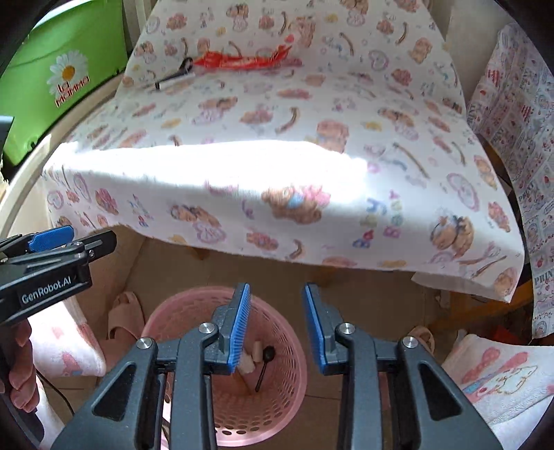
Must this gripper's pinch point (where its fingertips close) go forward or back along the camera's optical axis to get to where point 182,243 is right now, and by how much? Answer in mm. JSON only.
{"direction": "forward", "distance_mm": 41}

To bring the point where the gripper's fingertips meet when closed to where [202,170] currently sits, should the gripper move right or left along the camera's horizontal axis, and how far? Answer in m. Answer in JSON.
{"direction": "left", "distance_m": 0.044}

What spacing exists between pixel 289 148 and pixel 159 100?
19.1cm

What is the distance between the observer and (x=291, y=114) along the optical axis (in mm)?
148

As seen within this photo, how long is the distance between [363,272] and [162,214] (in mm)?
506

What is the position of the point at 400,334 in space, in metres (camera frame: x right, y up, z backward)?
(0.313, -0.258, -0.429)

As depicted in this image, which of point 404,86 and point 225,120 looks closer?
point 225,120

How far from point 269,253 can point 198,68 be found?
12.72 inches

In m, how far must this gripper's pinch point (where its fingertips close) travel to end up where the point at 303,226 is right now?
0.05

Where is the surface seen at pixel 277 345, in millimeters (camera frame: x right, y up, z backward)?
(1, -218, -374)

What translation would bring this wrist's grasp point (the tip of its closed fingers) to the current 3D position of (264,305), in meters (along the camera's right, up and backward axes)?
(-0.018, -0.061, -0.144)

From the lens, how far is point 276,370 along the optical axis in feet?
1.28

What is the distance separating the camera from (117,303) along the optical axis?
42.9 cm

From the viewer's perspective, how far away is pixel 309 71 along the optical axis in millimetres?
221

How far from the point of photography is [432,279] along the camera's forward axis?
0.823 ft

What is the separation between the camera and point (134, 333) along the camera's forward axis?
1.250 ft

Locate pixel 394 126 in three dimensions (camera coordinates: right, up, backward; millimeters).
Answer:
(101, 92, -146)

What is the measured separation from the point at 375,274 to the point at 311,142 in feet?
1.60

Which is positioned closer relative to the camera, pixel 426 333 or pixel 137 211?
pixel 137 211

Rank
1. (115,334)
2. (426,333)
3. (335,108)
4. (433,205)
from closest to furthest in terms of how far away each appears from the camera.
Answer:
1. (433,205)
2. (335,108)
3. (115,334)
4. (426,333)

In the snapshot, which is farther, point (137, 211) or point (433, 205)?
point (137, 211)

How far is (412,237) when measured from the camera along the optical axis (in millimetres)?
101

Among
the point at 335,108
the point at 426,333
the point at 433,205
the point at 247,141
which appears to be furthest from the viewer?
the point at 426,333

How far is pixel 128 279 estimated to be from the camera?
0.50 metres

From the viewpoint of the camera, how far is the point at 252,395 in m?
0.36

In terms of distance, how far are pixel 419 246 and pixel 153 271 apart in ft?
2.00

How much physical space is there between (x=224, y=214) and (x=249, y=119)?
8.1cm
